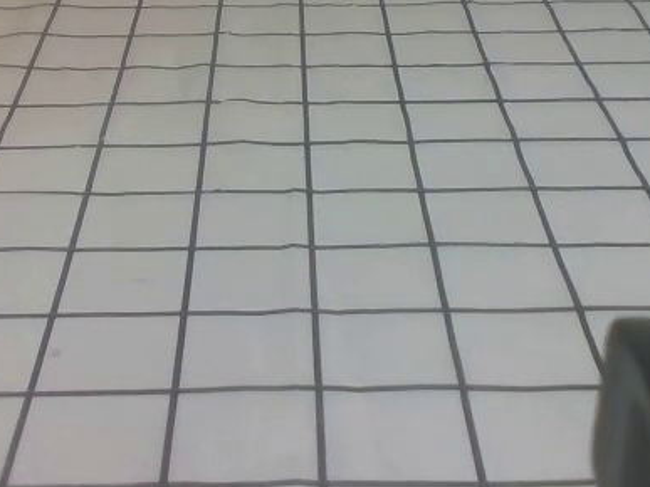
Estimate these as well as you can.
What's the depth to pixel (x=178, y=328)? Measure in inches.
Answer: 14.3 in
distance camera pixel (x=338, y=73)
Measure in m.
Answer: 0.524 m
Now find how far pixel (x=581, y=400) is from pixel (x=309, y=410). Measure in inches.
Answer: 3.5 in
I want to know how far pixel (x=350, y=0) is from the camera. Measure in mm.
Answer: 598 mm
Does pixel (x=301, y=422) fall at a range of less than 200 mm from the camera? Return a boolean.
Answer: False
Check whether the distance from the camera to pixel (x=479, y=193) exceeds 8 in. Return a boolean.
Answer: True
